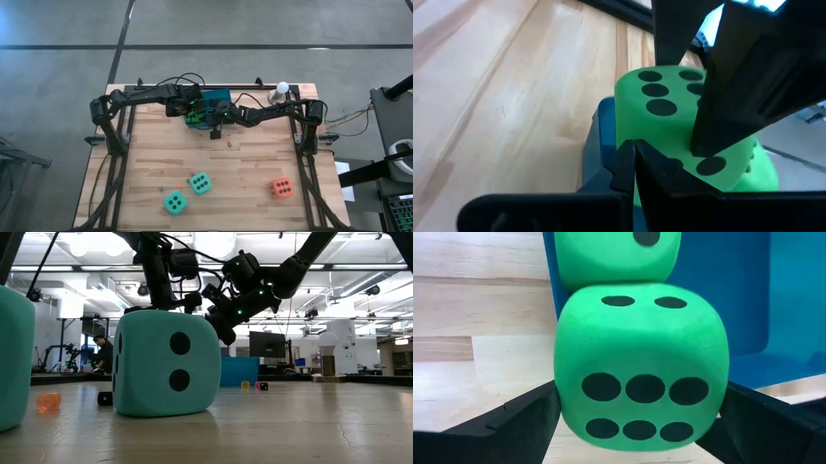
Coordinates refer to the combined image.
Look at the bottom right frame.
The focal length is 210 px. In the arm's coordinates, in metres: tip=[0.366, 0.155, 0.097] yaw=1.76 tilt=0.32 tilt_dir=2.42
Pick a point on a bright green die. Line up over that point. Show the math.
Bright green die: pixel (642, 366)
Going straight down, the gripper lands at: (640, 386)
Offset right in the image: about -0.006 m
Offset up in the image: about 0.014 m
Image right, in the arm's axes = (cos(yaw), sin(yaw)) = (cos(1.76), sin(1.76)) = (-0.188, 0.982)
Image up, in the arm's axes = (-sin(yaw), cos(yaw)) = (-0.982, -0.188)
Move = offset right * image right + offset up * image up = -0.006 * (-0.188, 0.982) + 0.014 * (-0.982, -0.188) = (-0.013, -0.009) m
Target = tip + move = (0.366, 0.155) + (-0.013, -0.009) = (0.353, 0.146) m
Length of the move = sqrt((-0.013)^2 + (-0.009)^2) = 0.016 m
Already lined up (within 0.02 m)? 0.016 < 0.02, so yes
